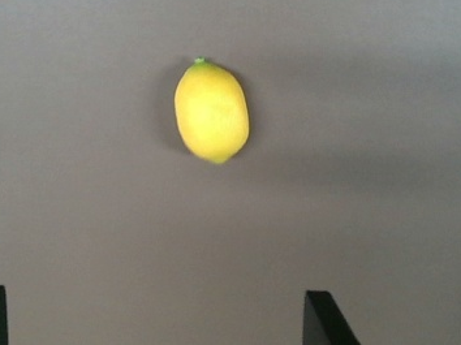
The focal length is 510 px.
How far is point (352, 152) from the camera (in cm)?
48.8
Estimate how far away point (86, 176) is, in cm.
49.5
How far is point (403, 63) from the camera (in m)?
0.469
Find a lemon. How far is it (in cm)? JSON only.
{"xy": [211, 106], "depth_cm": 42.2}
